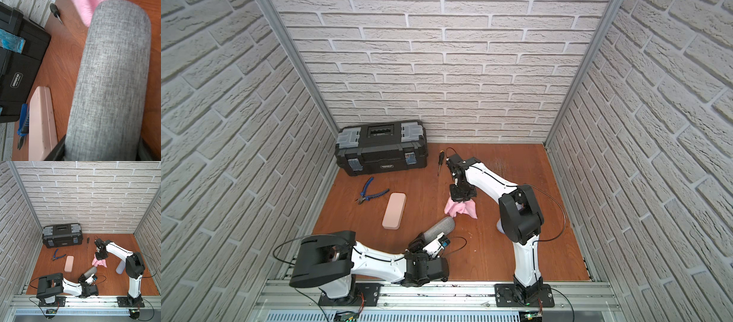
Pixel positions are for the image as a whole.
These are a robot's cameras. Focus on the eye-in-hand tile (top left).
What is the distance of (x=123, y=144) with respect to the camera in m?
0.065

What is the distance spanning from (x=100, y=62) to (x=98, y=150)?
59 mm

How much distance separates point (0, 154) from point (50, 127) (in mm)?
794

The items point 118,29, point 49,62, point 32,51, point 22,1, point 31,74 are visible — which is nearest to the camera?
point 118,29

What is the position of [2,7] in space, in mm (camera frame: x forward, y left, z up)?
(327, 210, 194)

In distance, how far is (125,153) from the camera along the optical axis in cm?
6.4

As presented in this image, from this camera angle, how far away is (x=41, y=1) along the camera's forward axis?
513mm

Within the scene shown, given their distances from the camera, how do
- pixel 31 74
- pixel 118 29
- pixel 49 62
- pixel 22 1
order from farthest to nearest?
pixel 22 1
pixel 31 74
pixel 49 62
pixel 118 29

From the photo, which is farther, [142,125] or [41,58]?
[41,58]

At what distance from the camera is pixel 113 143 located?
6.5 centimetres

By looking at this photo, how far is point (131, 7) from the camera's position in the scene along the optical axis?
0.075m

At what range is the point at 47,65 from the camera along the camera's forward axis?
0.366 metres

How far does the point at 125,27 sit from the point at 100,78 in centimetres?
4.5

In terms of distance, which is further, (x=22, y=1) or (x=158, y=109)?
(x=22, y=1)

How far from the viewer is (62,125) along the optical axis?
0.201 metres

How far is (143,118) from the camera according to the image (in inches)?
3.32

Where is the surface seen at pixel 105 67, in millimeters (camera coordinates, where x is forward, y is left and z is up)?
(72, -20, 9)

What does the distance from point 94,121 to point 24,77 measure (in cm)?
42.5

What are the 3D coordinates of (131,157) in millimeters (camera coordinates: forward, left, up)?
(65, -38, -53)

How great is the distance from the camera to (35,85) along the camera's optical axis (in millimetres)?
426

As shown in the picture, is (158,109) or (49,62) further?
(49,62)

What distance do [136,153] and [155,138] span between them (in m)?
0.023

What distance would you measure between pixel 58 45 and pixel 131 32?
282mm
